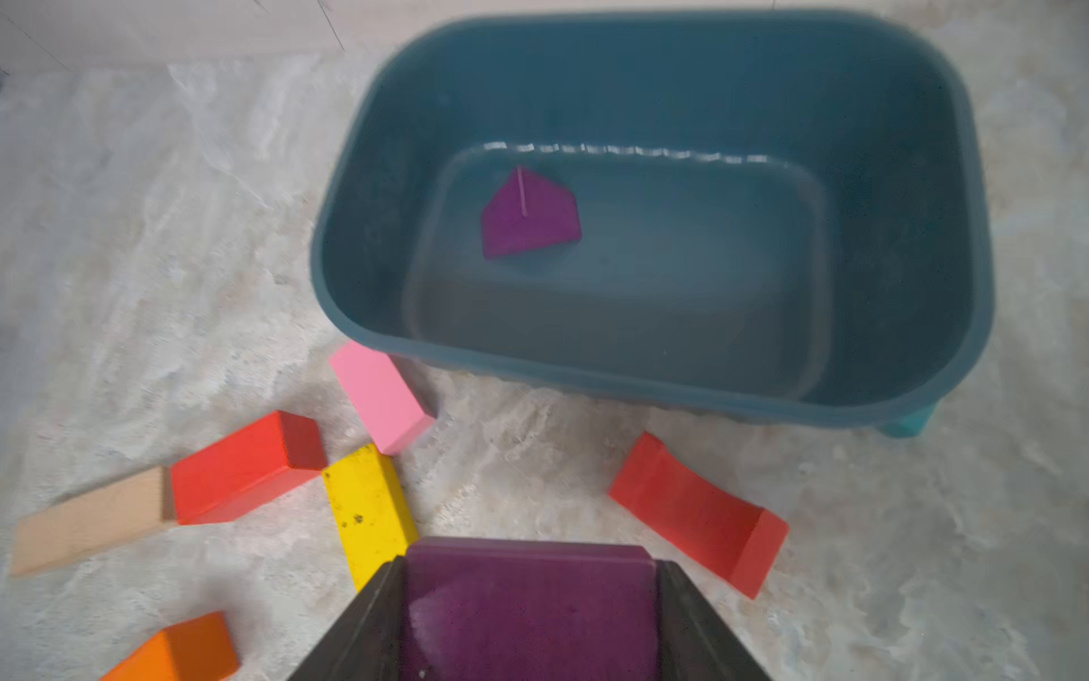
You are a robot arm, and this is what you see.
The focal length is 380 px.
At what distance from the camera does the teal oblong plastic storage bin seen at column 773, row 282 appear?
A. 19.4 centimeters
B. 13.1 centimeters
A
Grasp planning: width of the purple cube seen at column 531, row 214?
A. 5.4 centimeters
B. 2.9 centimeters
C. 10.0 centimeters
A
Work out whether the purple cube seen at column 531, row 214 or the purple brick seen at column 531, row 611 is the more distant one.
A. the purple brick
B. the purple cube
B
